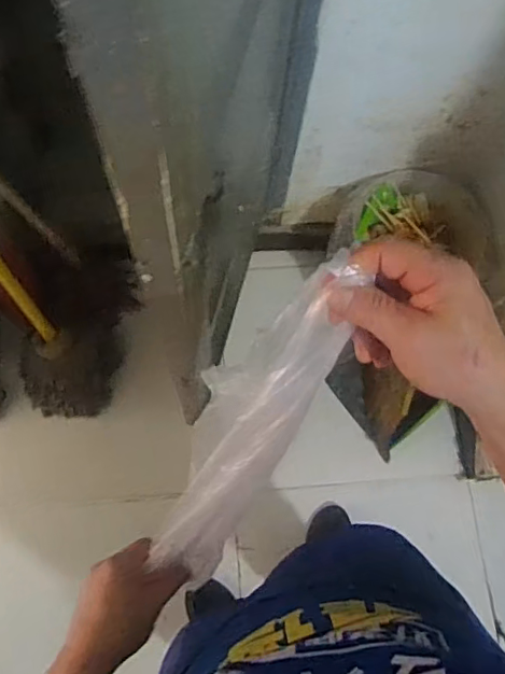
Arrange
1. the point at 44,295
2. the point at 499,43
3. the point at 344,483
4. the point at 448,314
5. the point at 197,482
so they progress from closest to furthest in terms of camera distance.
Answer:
the point at 448,314 < the point at 197,482 < the point at 499,43 < the point at 44,295 < the point at 344,483

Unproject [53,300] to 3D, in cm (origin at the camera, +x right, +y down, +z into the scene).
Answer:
(-45.9, -8.3, 138.4)

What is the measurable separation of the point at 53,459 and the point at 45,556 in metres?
0.23

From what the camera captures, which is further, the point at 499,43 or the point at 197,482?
the point at 499,43

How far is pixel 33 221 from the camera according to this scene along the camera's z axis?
50.82 inches

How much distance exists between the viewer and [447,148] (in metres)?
1.27

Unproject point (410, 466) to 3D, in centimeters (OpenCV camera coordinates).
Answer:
(39.4, 32.3, 152.7)

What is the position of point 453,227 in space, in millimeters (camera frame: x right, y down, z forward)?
(456, -248, 1380)

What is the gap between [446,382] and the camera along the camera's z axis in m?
0.38

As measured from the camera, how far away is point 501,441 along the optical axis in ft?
1.31

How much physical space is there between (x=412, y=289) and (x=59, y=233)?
43.26 inches

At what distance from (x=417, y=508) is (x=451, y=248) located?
636 millimetres

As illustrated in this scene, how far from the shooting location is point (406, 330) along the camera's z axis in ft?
1.24

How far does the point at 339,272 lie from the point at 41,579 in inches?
53.09

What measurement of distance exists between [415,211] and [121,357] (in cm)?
77.0

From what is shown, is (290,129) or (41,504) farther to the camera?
(41,504)

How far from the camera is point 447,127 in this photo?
1228 millimetres

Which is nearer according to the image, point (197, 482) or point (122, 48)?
point (197, 482)

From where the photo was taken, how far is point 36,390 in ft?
4.79

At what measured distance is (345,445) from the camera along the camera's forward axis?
1552 mm

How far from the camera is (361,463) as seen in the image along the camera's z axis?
154.4 cm

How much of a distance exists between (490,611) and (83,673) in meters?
1.19

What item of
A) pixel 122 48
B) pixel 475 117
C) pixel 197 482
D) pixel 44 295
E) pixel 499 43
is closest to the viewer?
pixel 197 482
